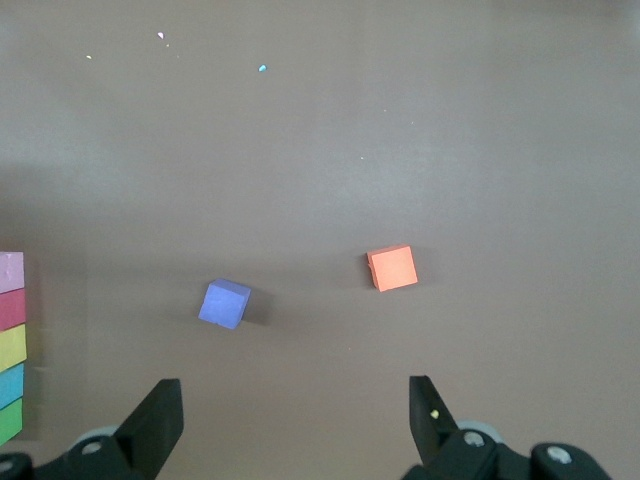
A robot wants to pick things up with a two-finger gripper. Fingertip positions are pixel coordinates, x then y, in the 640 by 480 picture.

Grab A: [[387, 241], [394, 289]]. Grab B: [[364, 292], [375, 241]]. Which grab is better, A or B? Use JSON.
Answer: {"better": "A", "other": "slips"}

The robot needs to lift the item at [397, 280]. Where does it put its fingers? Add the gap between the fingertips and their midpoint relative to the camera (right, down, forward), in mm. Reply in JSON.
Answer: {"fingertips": [[365, 272], [415, 259]], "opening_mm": 85, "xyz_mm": [111, 40, 634]}

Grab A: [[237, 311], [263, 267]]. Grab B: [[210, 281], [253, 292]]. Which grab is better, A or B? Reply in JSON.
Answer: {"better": "B", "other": "finger_hits_object"}

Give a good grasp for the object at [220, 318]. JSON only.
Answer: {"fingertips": [[203, 290], [251, 316]]}

